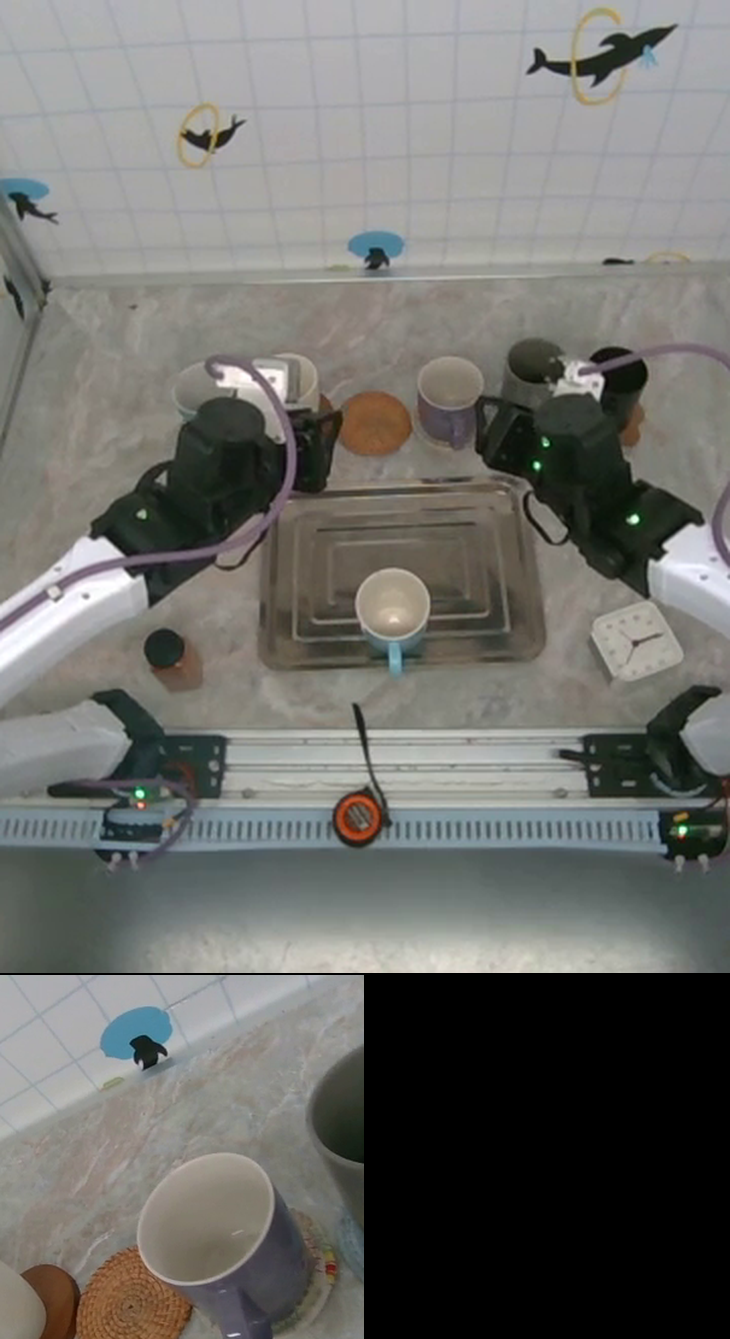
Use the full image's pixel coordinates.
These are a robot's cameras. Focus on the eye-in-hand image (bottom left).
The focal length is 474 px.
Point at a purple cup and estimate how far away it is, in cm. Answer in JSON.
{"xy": [231, 1242], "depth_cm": 34.7}
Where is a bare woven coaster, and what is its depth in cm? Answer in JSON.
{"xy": [134, 1309], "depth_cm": 37.6}
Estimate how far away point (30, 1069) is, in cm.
60.0
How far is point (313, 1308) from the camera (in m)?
0.293
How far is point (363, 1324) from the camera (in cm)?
27.9
